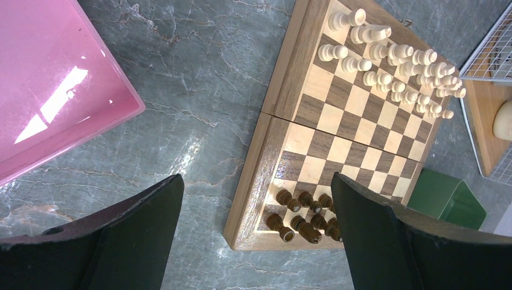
Relative to the hand, does the board at (333, 127) fall on the left or right? Use a full sentence.
With the gripper as reference, the board at (333, 127) sits to the right.

How far should I advance the hand so its fingertips are level with the pink tray at (70, 96)? Use a full sentence.
To be level with the pink tray at (70, 96), the gripper must still advance 6.4cm.

Estimate the distance from the camera to the board at (333, 127). Use a full sentence.
The camera depth at the board at (333, 127) is 28.4cm.

lateral offset of the pink tray at (70, 96) from the gripper fingers? Use a full sentence.
The left/right gap between the gripper fingers and the pink tray at (70, 96) measures 13.4cm to the left.

